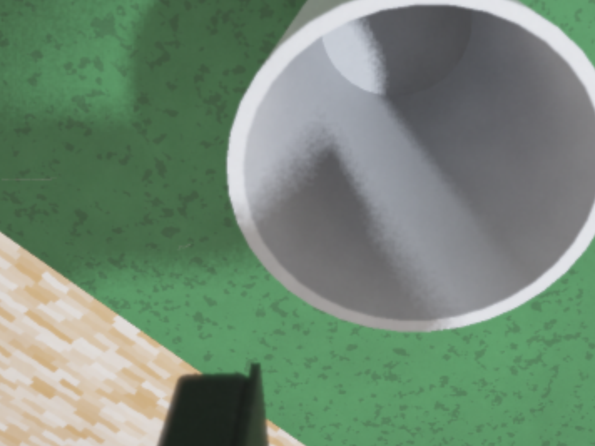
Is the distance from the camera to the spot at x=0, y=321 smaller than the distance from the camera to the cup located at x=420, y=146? No.
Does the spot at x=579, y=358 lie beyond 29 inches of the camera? No.
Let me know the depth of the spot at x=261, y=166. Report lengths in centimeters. The depth is 15.7 centimeters.
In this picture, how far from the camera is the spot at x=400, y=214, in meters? The spot at x=400, y=214 sits about 0.189 meters away.
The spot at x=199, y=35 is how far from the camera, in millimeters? 234 millimeters from the camera.
